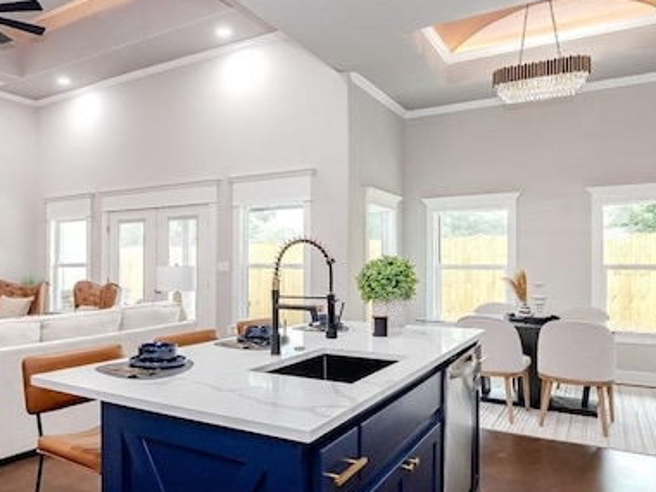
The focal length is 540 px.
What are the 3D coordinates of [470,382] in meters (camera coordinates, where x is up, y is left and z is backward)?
(-0.72, -0.73, -2.91)

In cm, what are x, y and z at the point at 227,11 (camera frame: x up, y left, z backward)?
(244, 108, -565)

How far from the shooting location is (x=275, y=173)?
6102mm

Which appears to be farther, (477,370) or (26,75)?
(26,75)

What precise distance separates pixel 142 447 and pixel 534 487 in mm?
2757

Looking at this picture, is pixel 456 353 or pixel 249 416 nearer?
pixel 249 416

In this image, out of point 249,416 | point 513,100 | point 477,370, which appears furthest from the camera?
point 513,100

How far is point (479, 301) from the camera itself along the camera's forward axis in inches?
282

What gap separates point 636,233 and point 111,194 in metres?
6.53

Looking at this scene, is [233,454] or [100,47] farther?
[100,47]

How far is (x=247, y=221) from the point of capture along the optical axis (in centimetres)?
642

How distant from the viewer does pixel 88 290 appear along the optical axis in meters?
6.92

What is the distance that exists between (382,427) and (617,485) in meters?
2.54

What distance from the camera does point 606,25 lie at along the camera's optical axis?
599cm

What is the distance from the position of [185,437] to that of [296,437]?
39 cm

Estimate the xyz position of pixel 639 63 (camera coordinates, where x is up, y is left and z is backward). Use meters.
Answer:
(1.86, -3.14, -6.17)

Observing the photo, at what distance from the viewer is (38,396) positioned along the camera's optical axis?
6.38 feet

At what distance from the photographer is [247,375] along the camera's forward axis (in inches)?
70.6

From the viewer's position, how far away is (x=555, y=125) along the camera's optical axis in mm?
6855

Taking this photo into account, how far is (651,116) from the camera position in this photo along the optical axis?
650cm

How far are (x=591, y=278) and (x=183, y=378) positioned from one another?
19.7ft

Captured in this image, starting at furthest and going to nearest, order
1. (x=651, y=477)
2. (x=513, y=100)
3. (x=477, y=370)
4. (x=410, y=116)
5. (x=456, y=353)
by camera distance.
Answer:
(x=410, y=116) > (x=513, y=100) > (x=651, y=477) > (x=477, y=370) > (x=456, y=353)

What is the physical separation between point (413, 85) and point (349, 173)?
4.94 ft
